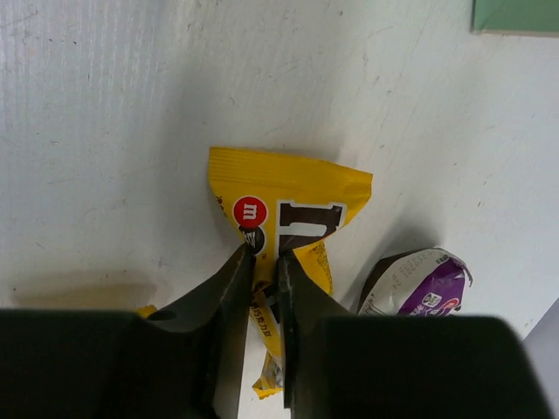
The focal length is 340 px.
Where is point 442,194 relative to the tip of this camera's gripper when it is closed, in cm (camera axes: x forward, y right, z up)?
(4.4, 9.9, 2.8)

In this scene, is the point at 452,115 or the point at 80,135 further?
the point at 452,115

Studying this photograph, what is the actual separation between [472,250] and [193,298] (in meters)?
0.216

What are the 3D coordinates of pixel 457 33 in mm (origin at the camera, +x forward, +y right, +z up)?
(144, 76, 77)

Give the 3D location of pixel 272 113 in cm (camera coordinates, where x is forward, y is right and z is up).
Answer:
(13.1, -0.3, 3.9)

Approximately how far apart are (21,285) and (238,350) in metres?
0.090

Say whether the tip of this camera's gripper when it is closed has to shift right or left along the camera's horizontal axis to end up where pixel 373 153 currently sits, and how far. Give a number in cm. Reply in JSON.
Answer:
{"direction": "right", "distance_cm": 5.0}

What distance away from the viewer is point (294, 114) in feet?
0.441

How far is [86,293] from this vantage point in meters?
0.139

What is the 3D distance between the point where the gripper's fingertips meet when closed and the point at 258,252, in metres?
0.017

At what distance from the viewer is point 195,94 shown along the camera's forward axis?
117 mm

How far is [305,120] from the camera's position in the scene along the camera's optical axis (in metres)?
0.138

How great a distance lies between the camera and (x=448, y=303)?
176 mm

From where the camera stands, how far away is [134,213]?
5.10 inches

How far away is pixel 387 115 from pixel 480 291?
0.198 metres

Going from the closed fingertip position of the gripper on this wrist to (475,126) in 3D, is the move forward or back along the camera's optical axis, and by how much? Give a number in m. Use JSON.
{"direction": "forward", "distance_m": 0.027}

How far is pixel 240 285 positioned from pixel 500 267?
0.809ft

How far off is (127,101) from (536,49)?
0.190 metres

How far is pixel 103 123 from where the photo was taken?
0.361 ft

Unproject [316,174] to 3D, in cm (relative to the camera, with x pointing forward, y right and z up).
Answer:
(13.3, 1.4, 1.6)

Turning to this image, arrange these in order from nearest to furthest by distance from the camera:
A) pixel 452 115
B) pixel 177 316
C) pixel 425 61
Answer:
pixel 177 316 → pixel 425 61 → pixel 452 115

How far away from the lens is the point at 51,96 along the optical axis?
10.1 cm

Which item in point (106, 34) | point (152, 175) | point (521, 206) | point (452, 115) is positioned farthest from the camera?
point (521, 206)

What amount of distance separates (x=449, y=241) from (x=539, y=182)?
7.6cm

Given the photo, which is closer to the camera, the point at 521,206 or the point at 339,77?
the point at 339,77

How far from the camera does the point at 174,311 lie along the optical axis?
0.077m
